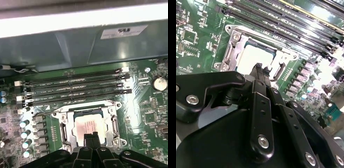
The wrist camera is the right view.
1. Seen from the camera, which is farther off, pixel column 339, row 5 or pixel column 309, row 44?
pixel column 309, row 44
2. Can you tell how far the cpu cover at column 231, row 52 is from the camera? No need to be exact.
181 mm
3. What's the 3D distance the cpu cover at column 231, row 52 to pixel column 309, row 44? No need to be exact.
101 mm
4. Camera distance of pixel column 219, row 44? No need to be exact.
181 mm
